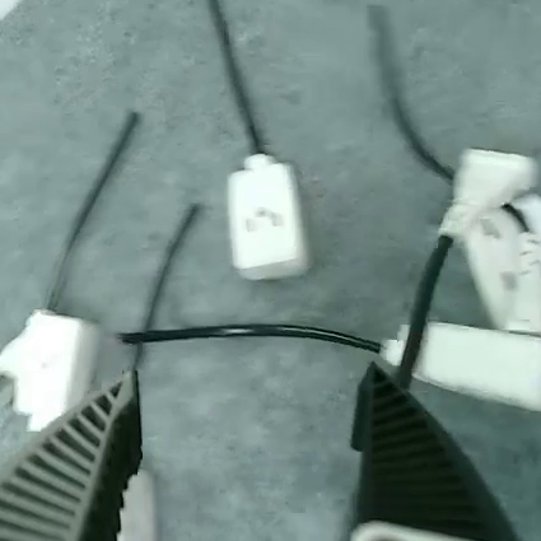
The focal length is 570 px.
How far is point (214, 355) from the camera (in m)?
0.267
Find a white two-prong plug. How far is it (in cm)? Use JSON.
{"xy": [47, 362], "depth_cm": 27.9}
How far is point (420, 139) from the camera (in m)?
0.261
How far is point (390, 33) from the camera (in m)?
0.284
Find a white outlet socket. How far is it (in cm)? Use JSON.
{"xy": [266, 220], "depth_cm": 25.6}
